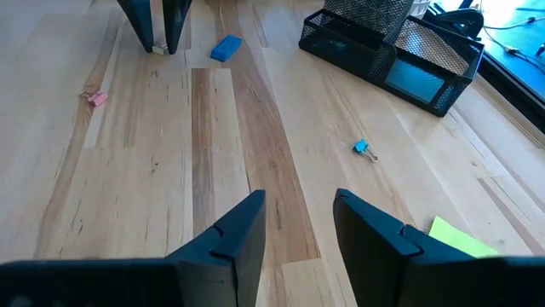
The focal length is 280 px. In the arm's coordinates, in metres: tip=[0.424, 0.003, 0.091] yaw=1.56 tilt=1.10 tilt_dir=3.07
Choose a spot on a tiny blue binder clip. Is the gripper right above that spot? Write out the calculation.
Tiny blue binder clip: at (362, 149)
Going straight down, the gripper lands at: (274, 283)
Gap right in the picture ≈ 0.082 m
Gap up in the picture ≈ 0.123 m
Picture right, in the arm's axes = (cos(yaw), sin(yaw)) = (cos(1.56), sin(1.56)) = (0.011, 1.000)
Picture up, in the arm's axes = (-sin(yaw), cos(yaw)) = (-1.000, 0.011)
Move = gap right * picture right + gap up * picture up = 0.082 * (0.011, 1.000) + 0.123 * (-1.000, 0.011) = (-0.122, 0.083) m
New position = tip + move = (0.424, 0.003) + (-0.122, 0.083) = (0.302, 0.086) m
Length of the move = sqrt((-0.122)^2 + 0.083^2) = 0.148 m
Lined up (within 0.02 m)? 0.148 >= 0.02, so no
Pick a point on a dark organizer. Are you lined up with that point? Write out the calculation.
Dark organizer: at (413, 58)
Going straight down, the gripper lands at: (274, 283)
Gap right in the picture ≈ 0.192 m
Gap up in the picture ≈ 0.306 m
Picture right, in the arm's axes = (cos(yaw), sin(yaw)) = (cos(1.56), sin(1.56)) = (0.011, 1.000)
Picture up, in the arm's axes = (-sin(yaw), cos(yaw)) = (-1.000, 0.011)
Move = gap right * picture right + gap up * picture up = 0.192 * (0.011, 1.000) + 0.306 * (-1.000, 0.011) = (-0.304, 0.195) m
New position = tip + move = (0.424, 0.003) + (-0.304, 0.195) = (0.120, 0.198) m
Length of the move = sqrt((-0.304)^2 + 0.195^2) = 0.361 m
Lined up (within 0.02 m)? 0.361 >= 0.02, so no
